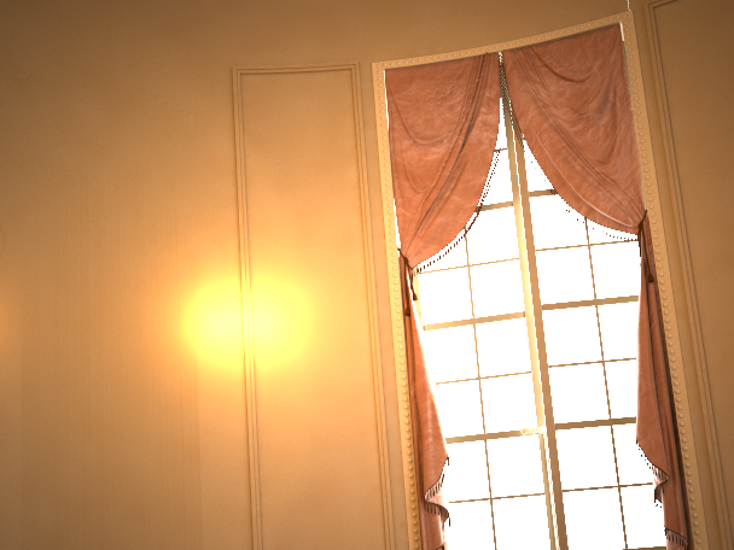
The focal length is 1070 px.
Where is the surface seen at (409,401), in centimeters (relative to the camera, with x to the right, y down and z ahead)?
(22, 65, 547)

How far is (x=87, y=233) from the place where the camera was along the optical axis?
18.0ft

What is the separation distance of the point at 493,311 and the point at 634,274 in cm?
76

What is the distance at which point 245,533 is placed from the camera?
5.28 m

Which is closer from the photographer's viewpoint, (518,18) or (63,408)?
(63,408)

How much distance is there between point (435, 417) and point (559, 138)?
1.60 m

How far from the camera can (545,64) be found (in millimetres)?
5743

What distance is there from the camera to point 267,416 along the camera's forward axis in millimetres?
5445

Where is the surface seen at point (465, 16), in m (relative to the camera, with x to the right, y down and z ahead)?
(0.54, -1.43, 5.94)

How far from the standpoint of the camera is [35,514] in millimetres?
5019

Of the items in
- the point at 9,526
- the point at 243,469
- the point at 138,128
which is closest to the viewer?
the point at 9,526

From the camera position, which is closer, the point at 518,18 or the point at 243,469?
the point at 243,469

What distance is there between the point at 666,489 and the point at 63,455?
113 inches

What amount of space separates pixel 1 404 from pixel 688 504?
3.27m

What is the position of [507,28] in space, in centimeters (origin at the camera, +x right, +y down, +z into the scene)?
(77, -134, 585)

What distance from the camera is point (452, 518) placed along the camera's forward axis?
18.1 feet

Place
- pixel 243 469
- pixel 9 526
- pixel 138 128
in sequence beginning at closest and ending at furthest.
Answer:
pixel 9 526, pixel 243 469, pixel 138 128

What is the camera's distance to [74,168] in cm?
556

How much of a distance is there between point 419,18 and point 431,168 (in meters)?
0.90

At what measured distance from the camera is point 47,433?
16.9 ft

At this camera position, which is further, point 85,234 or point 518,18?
point 518,18

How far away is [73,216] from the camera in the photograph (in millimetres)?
5481

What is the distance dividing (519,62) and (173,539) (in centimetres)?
307
